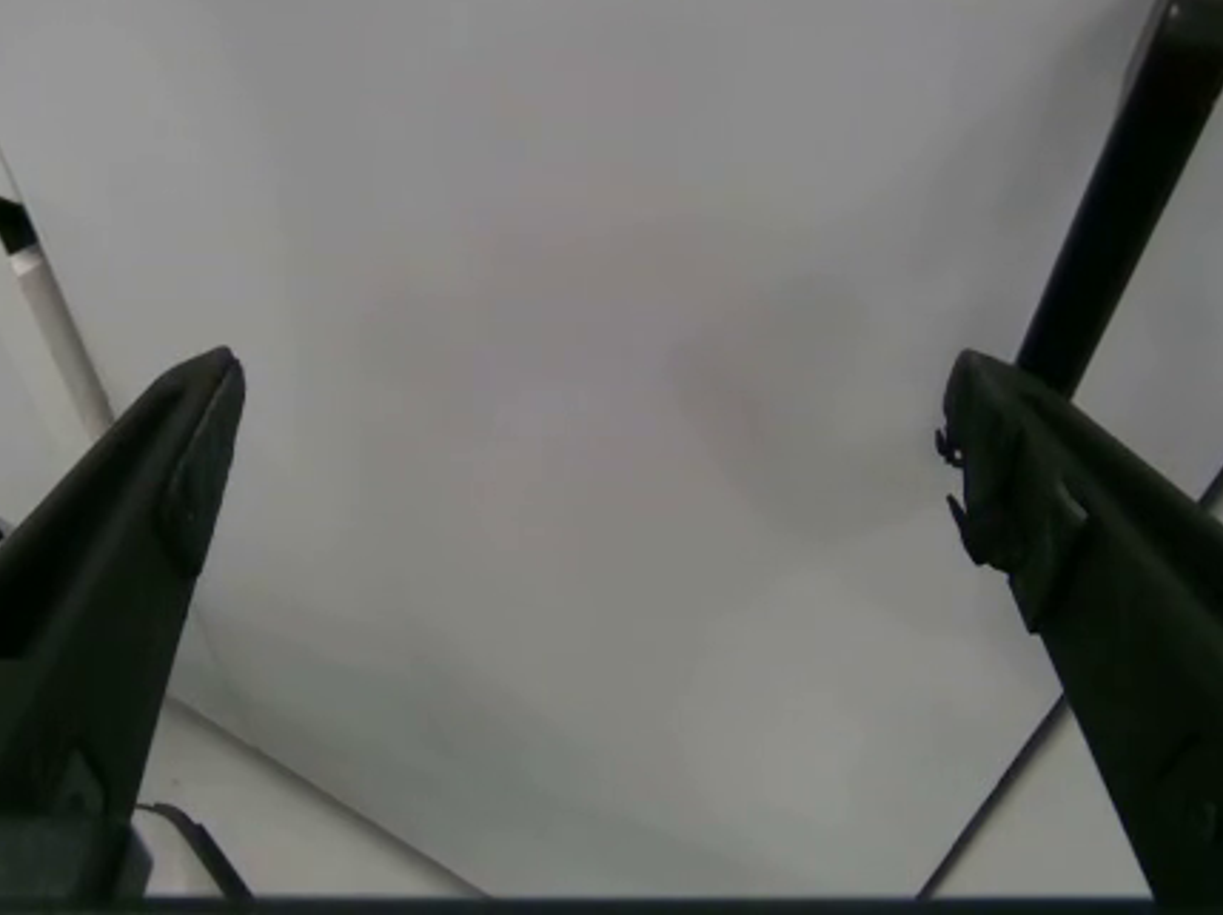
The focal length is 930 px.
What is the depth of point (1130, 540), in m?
0.09
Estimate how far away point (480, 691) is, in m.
0.39
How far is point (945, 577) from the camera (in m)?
0.22
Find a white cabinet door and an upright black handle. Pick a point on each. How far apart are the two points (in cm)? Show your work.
White cabinet door: pixel (571, 317), depth: about 23.3 cm
Upright black handle: pixel (1138, 175), depth: about 14.7 cm
Difference in the image plane: about 8.8 cm
Depth difference = 23.3 - 14.7 = 8.6 cm
Distance = sqrt(difference in the image plane^2 + depth difference^2) = sqrt(8.8^2 + 8.6^2) = 12.3 cm
